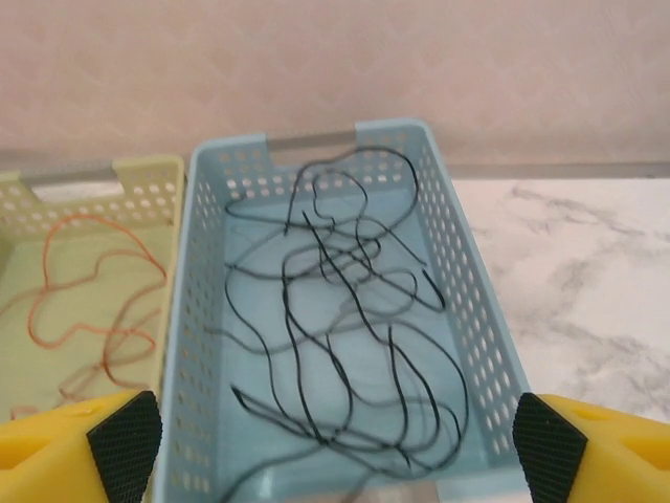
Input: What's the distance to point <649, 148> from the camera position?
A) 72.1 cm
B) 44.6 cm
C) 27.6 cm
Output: B) 44.6 cm
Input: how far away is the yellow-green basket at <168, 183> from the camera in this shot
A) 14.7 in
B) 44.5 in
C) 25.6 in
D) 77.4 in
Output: A) 14.7 in
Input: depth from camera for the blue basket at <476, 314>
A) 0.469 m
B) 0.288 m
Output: B) 0.288 m
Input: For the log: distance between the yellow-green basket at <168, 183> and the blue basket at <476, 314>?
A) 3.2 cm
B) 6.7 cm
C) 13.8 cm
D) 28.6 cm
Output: D) 28.6 cm
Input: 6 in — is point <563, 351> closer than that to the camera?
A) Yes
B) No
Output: B) No
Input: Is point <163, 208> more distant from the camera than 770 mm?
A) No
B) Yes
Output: A) No
